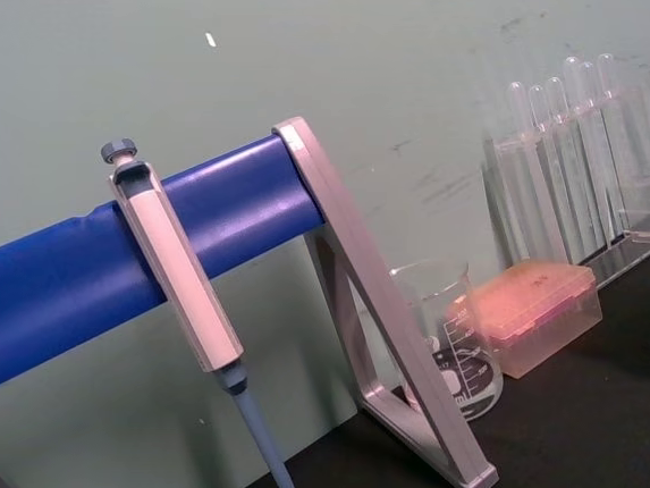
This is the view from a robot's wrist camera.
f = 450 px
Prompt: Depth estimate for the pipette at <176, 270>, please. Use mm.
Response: 248 millimetres from the camera.

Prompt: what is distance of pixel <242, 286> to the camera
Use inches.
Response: Maybe 17.0 inches.

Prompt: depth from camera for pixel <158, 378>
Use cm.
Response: Close to 41.3 centimetres.

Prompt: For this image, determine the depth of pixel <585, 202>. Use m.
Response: Maybe 0.537 metres.

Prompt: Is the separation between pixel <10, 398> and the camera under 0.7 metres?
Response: yes

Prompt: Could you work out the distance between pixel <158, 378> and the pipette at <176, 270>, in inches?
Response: I'd say 8.3 inches.

